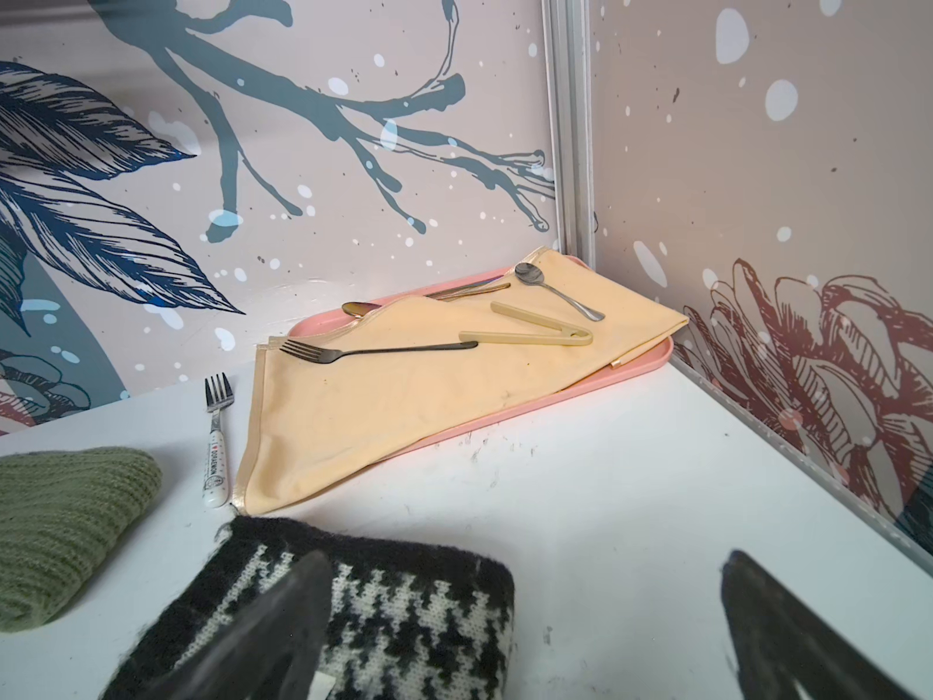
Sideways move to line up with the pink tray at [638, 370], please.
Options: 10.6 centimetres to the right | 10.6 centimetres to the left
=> 10.6 centimetres to the right
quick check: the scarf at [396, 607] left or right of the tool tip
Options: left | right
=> left
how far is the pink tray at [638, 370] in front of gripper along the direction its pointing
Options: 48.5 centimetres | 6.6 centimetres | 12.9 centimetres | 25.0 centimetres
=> 25.0 centimetres
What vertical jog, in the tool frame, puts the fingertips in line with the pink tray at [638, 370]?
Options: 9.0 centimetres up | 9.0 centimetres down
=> 9.0 centimetres down
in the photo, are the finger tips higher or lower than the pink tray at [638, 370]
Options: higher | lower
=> lower
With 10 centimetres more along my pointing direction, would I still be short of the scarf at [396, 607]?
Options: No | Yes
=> No
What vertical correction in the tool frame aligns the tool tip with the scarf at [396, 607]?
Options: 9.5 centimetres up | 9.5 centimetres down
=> 9.5 centimetres down
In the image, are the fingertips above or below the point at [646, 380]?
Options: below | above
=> below
